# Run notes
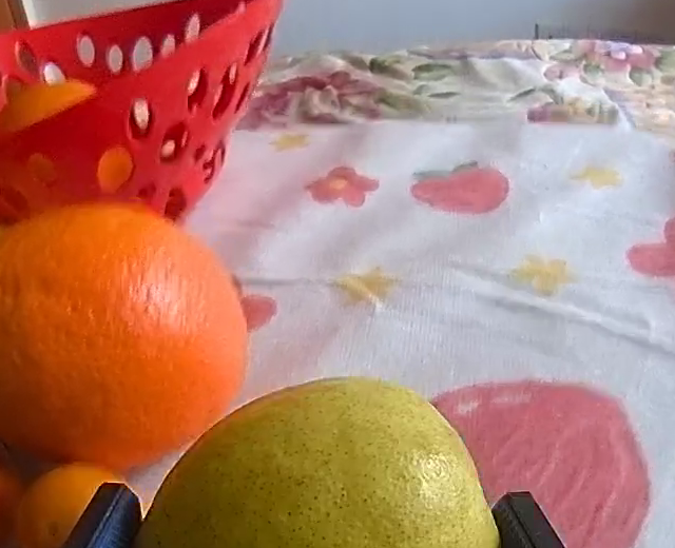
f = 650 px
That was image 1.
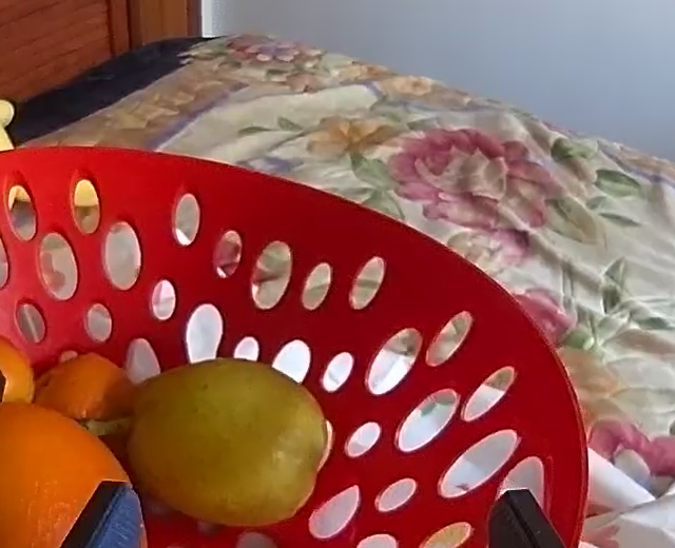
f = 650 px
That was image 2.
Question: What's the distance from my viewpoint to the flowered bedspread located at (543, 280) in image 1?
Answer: 25.0 centimeters

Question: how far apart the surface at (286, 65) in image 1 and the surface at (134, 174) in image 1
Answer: 116.3 centimeters

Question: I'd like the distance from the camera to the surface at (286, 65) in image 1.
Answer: 135.0 centimeters

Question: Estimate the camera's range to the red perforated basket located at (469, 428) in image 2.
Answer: 18.4 centimeters

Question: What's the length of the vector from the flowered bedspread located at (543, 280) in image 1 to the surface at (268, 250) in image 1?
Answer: 12.0 centimeters

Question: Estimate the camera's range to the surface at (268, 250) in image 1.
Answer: 28.9 centimeters

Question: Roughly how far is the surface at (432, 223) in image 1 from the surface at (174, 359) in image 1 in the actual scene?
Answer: 16.6 centimeters

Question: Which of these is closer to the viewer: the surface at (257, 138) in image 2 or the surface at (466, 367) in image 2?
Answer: the surface at (466, 367) in image 2

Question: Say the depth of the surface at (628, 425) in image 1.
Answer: 18.6 centimeters

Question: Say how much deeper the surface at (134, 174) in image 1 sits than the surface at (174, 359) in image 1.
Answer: 10.6 centimeters

